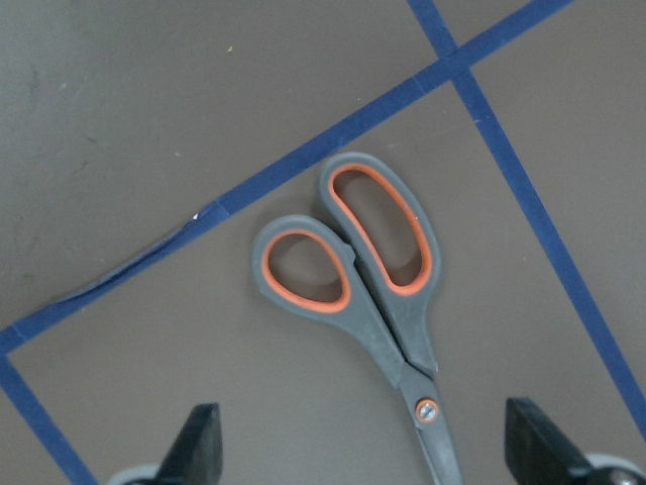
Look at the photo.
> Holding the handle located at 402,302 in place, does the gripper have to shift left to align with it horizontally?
Nope.
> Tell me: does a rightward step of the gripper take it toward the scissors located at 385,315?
Yep.
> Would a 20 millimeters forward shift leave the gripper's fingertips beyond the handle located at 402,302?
Nope.
